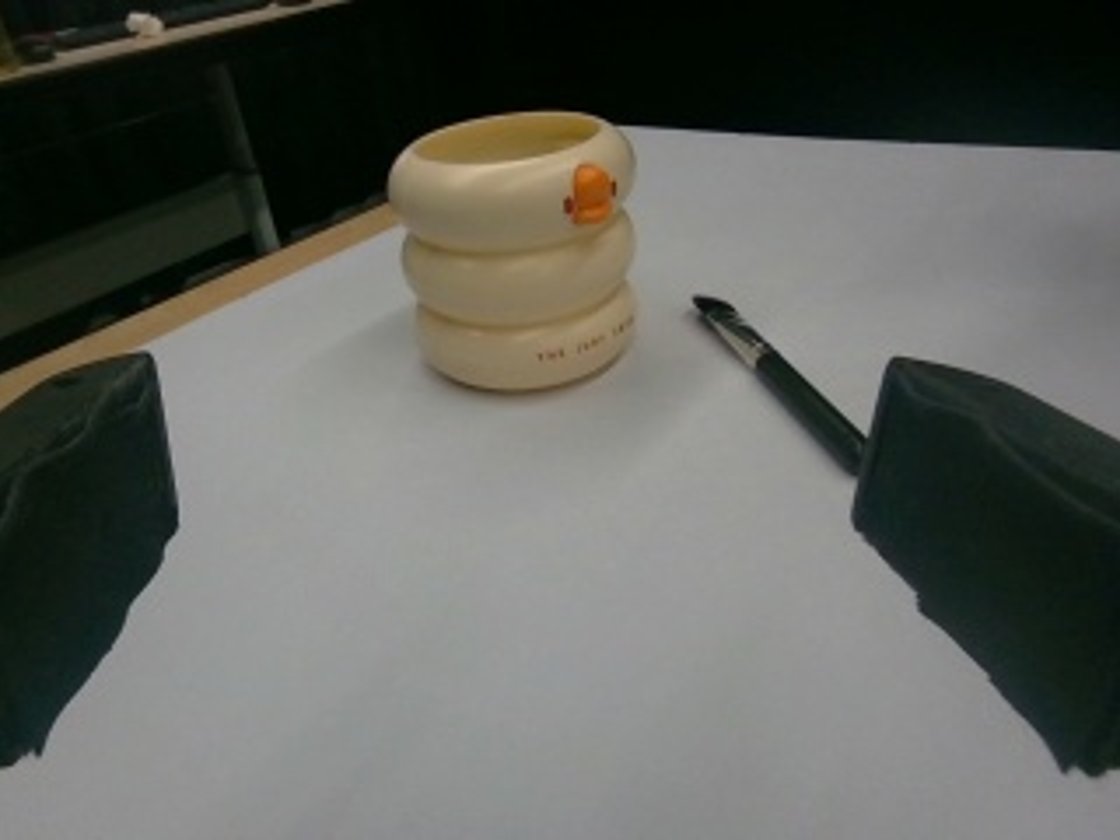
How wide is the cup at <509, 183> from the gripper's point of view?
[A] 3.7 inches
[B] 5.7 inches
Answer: [A] 3.7 inches
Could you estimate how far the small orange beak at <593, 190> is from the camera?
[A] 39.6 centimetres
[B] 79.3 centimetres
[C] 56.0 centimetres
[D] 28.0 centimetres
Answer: [D] 28.0 centimetres
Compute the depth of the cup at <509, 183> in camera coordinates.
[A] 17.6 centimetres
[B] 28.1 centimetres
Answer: [B] 28.1 centimetres
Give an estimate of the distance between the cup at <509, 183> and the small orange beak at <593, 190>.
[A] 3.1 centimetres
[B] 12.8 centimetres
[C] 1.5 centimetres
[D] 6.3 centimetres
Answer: [A] 3.1 centimetres
